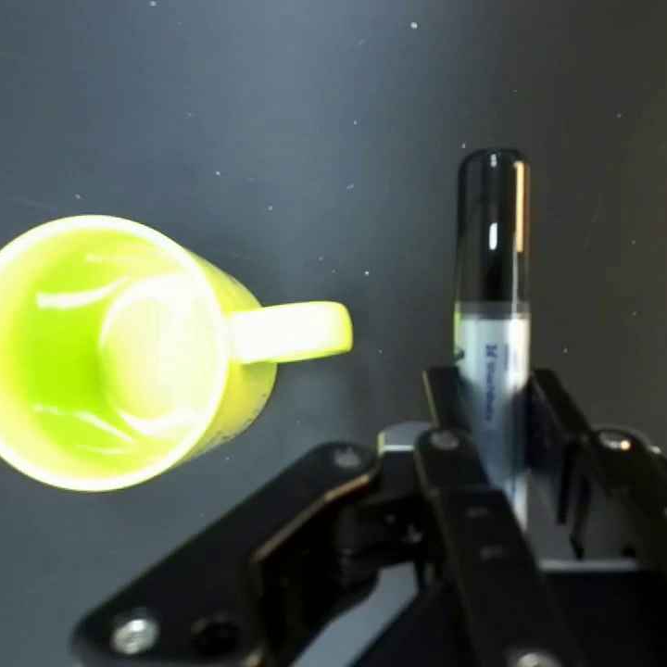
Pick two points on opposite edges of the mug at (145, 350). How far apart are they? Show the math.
Real span ~ 8.1 cm
Edges: (90, 492), (186, 249)
Span in the image = sqrt((186 - 90)**2 + (492 - 249)**2) = 261 px
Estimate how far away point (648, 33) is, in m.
0.31
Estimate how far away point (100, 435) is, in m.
0.27
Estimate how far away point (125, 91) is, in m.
0.31
